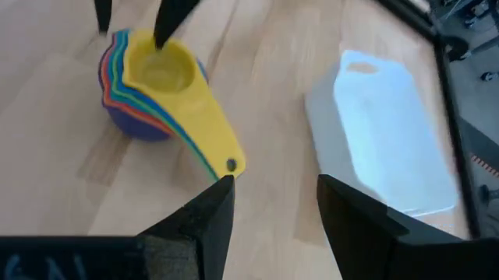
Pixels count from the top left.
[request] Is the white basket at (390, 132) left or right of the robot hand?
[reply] right
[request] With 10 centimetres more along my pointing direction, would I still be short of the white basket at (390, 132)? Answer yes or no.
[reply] Yes
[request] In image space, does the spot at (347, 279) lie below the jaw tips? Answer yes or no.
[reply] Yes
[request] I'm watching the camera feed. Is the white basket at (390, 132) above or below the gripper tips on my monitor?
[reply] Above
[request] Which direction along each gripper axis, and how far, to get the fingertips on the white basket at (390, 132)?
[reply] Right by 18.9 centimetres, then down by 5.9 centimetres, then forward by 24.6 centimetres
